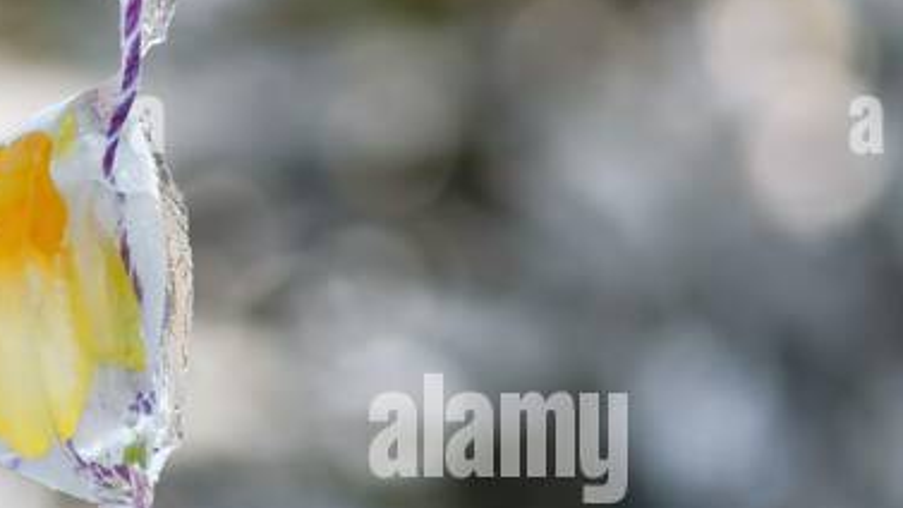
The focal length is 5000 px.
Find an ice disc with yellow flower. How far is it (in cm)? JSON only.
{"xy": [70, 303], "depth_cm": 68.2}
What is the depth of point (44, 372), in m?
0.684
